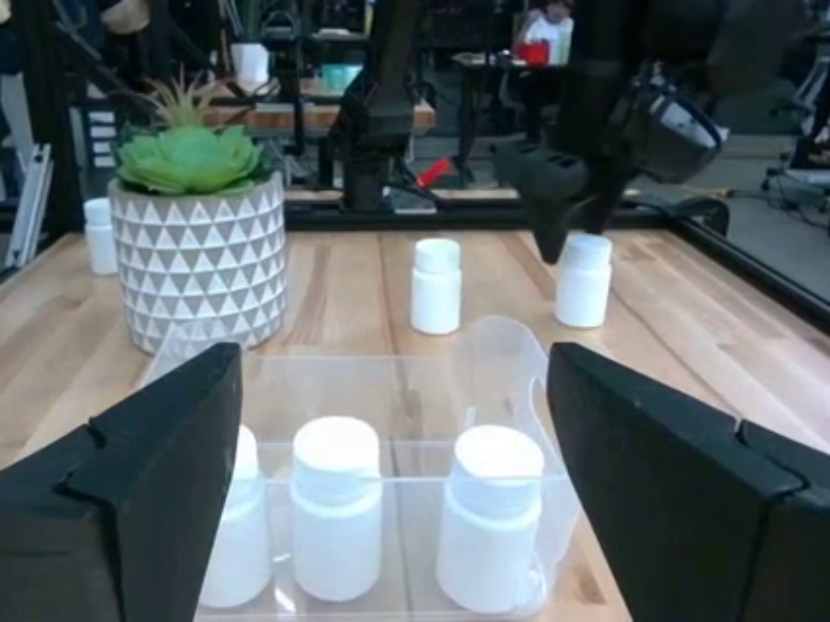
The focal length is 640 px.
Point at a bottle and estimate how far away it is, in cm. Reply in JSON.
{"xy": [335, 483], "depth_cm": 25.1}
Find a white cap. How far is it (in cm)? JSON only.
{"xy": [438, 251], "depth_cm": 50.1}
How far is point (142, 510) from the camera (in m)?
0.062
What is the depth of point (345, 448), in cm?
25.8
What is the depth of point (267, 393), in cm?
42.1
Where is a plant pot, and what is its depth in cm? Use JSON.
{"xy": [201, 243], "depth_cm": 43.9}
